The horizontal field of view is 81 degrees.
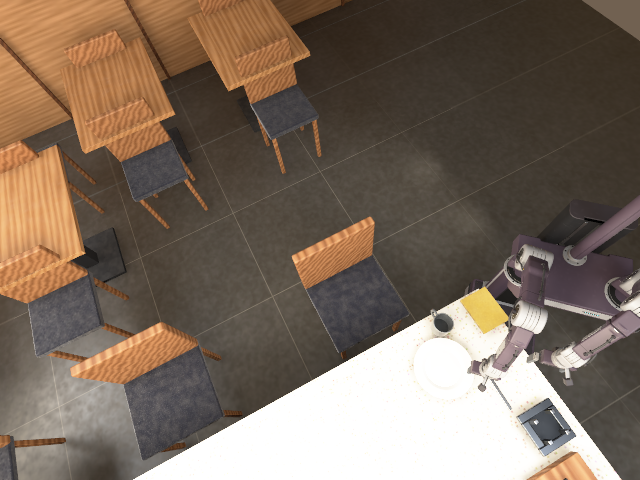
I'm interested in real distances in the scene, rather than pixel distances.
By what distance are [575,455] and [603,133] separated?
2697mm

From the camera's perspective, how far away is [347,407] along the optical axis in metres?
1.654

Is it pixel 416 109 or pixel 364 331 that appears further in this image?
pixel 416 109

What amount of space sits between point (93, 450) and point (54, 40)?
3168mm

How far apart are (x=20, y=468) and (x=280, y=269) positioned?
2.075 metres

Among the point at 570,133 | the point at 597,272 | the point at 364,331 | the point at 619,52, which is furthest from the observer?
the point at 619,52

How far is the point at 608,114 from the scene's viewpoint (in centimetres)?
315.4

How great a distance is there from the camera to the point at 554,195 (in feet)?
9.453

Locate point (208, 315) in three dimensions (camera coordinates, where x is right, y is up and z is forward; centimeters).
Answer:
(-80.5, -54.5, 272.6)

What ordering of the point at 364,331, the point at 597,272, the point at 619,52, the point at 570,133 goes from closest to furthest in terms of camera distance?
1. the point at 597,272
2. the point at 364,331
3. the point at 570,133
4. the point at 619,52

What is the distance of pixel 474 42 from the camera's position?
11.996ft

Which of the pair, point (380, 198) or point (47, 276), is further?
point (380, 198)

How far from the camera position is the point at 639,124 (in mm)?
3084

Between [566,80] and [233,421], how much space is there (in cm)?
387.4

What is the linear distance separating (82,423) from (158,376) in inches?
34.81

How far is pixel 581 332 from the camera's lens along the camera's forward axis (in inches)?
96.30

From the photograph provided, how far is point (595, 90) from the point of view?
3273 millimetres

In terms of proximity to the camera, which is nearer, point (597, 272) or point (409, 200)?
point (597, 272)

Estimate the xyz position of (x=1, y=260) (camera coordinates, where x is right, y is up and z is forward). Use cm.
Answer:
(-185.2, -11.9, 219.6)

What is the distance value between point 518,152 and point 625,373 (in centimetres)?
172.9

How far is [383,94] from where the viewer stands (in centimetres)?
347.8

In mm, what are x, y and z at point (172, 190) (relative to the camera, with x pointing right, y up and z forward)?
(-1262, 424, 3232)

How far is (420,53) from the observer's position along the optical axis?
3660mm
